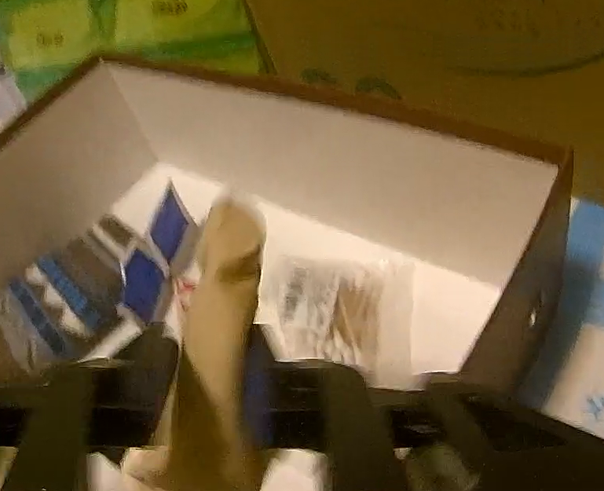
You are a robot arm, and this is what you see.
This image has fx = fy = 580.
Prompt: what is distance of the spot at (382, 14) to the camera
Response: 12.7 inches

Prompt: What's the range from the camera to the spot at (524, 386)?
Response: 11.2 inches

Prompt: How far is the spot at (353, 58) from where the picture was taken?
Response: 14.5 inches

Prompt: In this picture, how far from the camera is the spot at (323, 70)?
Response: 15.6 inches

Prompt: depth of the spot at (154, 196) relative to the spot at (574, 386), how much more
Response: 7.4 inches

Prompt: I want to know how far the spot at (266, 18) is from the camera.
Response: 15.3 inches

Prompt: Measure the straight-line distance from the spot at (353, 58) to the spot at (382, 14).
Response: 1.9 inches

